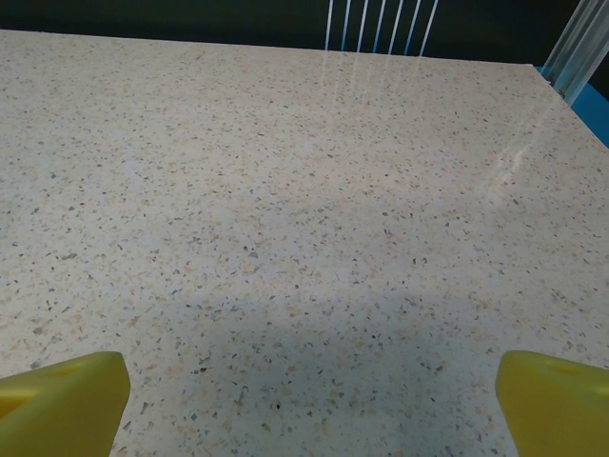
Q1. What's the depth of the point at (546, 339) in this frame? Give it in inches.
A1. Around 7.6 in.

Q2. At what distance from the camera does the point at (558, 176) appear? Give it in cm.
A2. The depth is 28.6 cm.

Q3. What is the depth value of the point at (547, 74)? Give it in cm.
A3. The point at (547, 74) sits about 43.0 cm away.

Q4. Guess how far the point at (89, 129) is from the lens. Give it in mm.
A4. That's 281 mm.

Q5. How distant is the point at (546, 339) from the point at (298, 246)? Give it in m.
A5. Around 0.142 m.

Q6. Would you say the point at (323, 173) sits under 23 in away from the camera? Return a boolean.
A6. True

